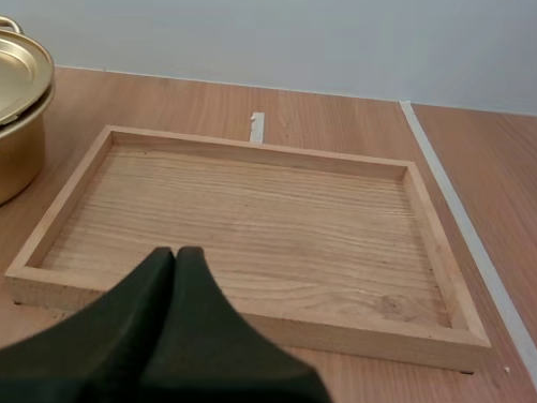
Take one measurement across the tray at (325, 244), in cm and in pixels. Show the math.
True span ~ 26.1 cm
Opposite edges: (47, 210), (457, 269)
Span in the image = sqrt((457 - 47)**2 + (269 - 210)**2) = 414 px
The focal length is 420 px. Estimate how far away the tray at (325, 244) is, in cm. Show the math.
Distance = focal length * true span / span in the image = 420 * 26.1 / 414 = 26.5 cm
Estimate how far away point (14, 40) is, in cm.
35.3
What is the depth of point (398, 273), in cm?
26.4
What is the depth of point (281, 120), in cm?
42.8
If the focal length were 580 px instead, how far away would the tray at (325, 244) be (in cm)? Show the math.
Distance = focal length * true span / span in the image = 580 * 26.1 / 414 = 36.6 cm
